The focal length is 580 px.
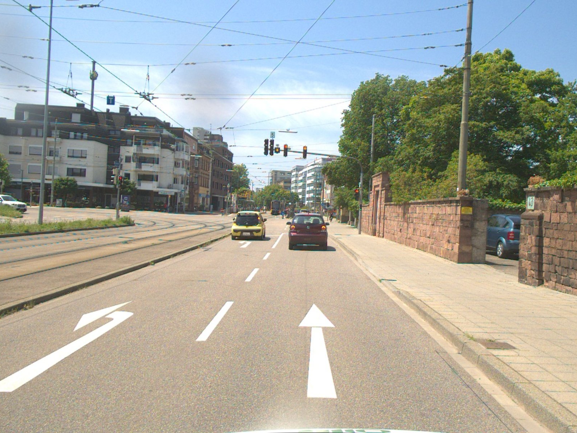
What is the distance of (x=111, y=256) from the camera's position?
56.6 ft

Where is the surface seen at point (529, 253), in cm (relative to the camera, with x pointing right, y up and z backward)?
(537, -79, -1279)

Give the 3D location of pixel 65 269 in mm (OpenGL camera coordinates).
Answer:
(-5146, -1158, -13725)

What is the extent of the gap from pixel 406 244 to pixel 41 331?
67.3 feet

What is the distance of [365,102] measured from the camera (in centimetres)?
5535

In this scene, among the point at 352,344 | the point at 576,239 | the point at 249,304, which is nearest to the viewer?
the point at 352,344

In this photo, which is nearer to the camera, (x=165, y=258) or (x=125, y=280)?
(x=125, y=280)

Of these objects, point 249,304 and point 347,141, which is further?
point 347,141

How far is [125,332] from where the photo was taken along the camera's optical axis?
7.41m

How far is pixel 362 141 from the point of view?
52.1 m

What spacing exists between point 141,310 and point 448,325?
179 inches

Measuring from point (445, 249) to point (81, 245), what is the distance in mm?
12539

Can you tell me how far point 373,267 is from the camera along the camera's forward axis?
15884mm

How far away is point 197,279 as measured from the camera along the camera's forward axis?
12950mm

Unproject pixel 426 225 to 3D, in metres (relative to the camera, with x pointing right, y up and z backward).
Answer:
(5.41, -0.34, -22.55)

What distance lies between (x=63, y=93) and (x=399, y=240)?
54.1 ft

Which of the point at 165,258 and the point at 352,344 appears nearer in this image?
the point at 352,344

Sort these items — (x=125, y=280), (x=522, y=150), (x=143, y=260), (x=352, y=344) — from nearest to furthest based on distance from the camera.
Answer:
(x=352, y=344) < (x=125, y=280) < (x=143, y=260) < (x=522, y=150)

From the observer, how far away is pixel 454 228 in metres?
18.3

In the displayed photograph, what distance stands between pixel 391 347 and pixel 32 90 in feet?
71.3

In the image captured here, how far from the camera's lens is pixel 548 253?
11959mm

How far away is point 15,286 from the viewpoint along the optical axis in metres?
10.7

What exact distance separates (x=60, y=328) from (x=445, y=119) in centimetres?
3447
